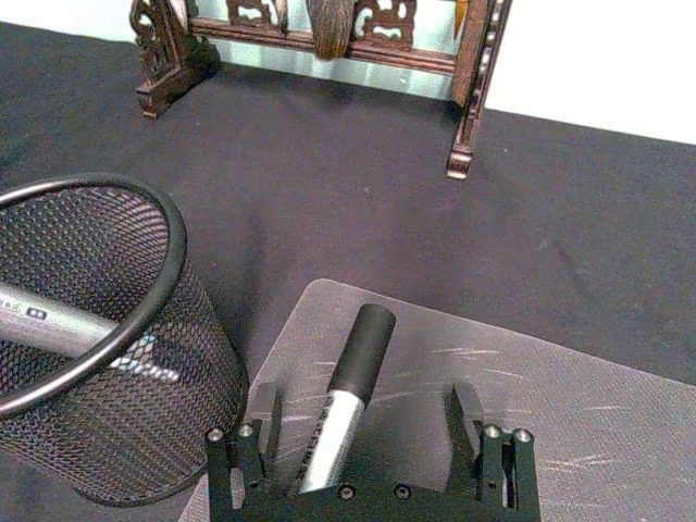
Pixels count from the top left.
### Tell me the distance between the spot at pixel (x=154, y=382) and the spot at pixel (x=70, y=464). Give it in m. Leave out the unit.
0.037

### From this vantage point, how far off is the spot at pixel (x=77, y=456)? Give it in m. Leave out the unit.
0.125

### the camera and the spot at pixel (x=154, y=382) more than 0.31 m apart?
nope

### Who's farther from the camera here, the spot at pixel (x=228, y=47) or the spot at pixel (x=342, y=24)?
spot at pixel (x=228, y=47)

### Checking: how far is the spot at pixel (x=70, y=464) from my camera right now? Give it in m. Leave out the unit.
0.128

### Which is nearer to us in this shot, the spot at pixel (x=235, y=162) or the spot at pixel (x=101, y=272)?
spot at pixel (x=101, y=272)

